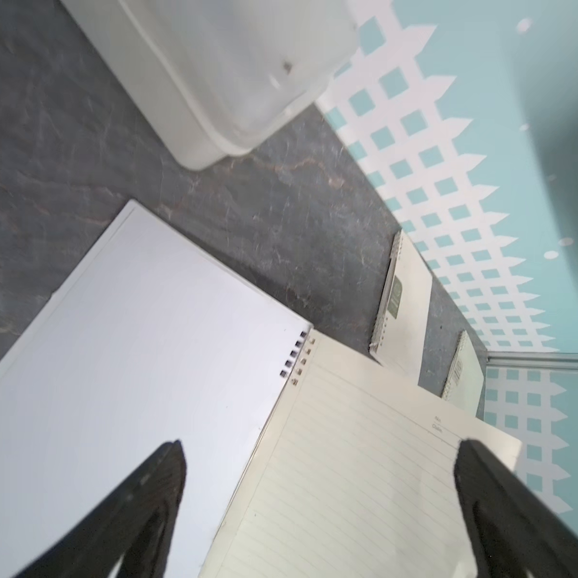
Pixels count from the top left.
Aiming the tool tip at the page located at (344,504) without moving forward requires 0.025 metres to the right and 0.196 metres down.
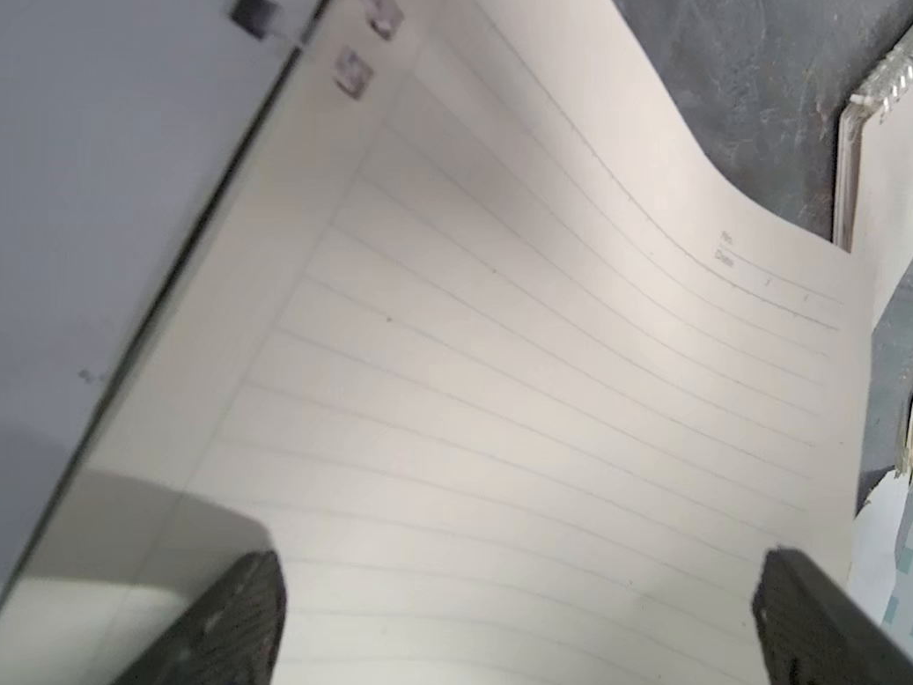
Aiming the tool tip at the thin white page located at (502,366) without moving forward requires 0.001 metres to the left and 0.009 metres up.
